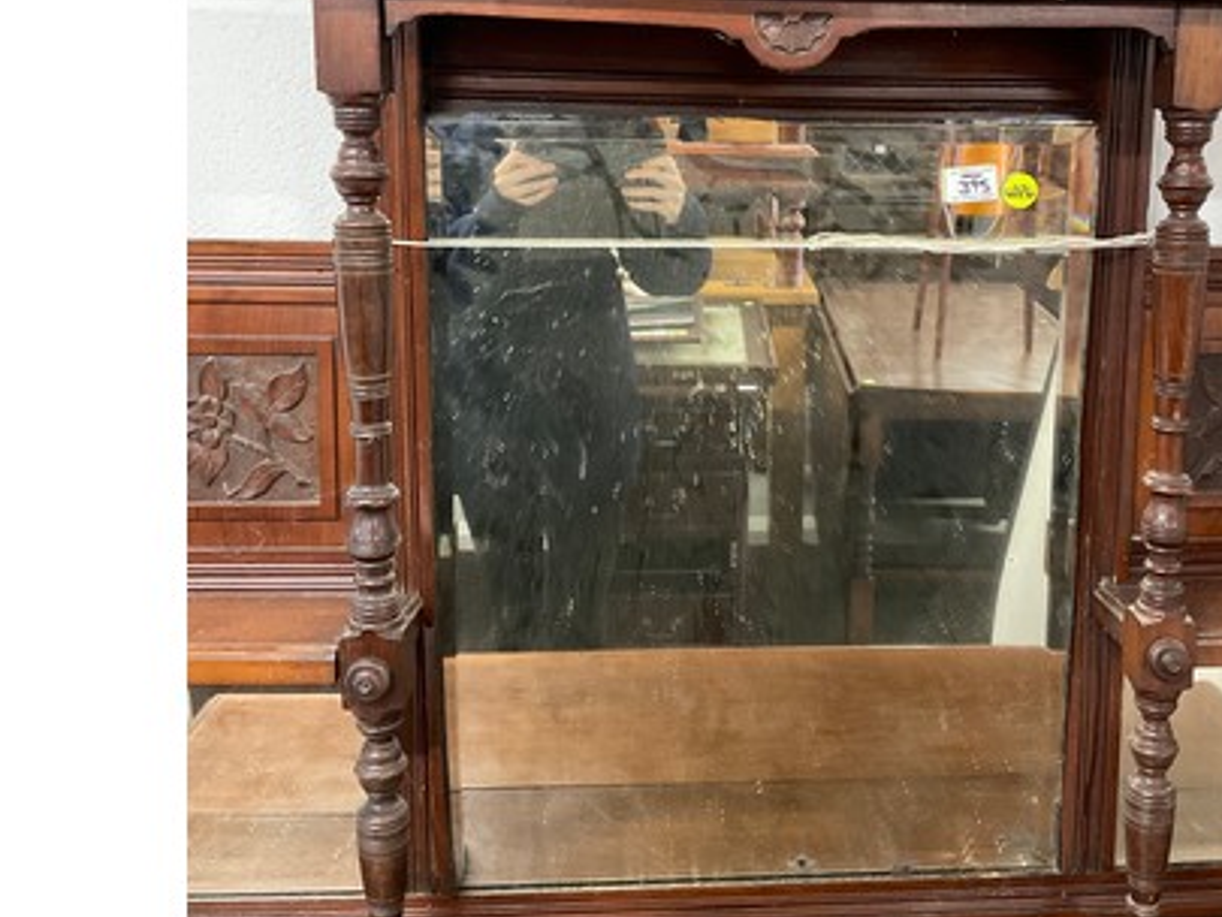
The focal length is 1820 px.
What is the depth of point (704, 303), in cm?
153.0
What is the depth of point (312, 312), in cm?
155.7
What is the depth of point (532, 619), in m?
1.56
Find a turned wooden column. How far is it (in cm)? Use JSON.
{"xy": [372, 514], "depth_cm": 137.6}
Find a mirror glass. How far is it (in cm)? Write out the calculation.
Location: (752, 490)
Endpoints: (746, 876), (758, 122)
Size in the image = sqrt((758 - 746)^2 + (876 - 122)^2) = 754 px
Physical size ≈ 64.8 cm
Distance = focal length * physical size / size in the image = 1820 * 64.8 / 754 = 156.4 cm
